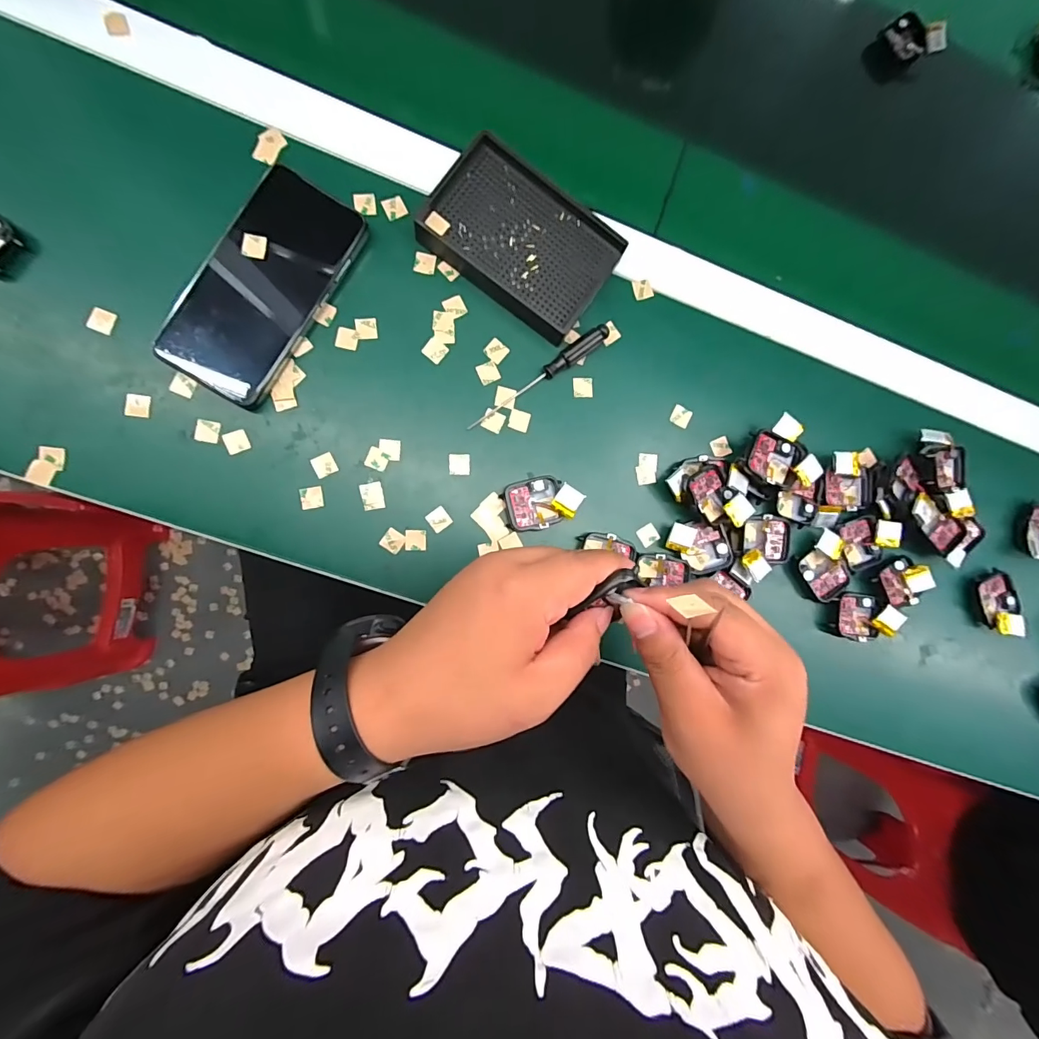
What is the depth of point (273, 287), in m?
0.320
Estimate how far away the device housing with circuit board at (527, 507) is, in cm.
35.0
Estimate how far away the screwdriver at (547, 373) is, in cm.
35.1
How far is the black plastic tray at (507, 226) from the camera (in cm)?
34.9
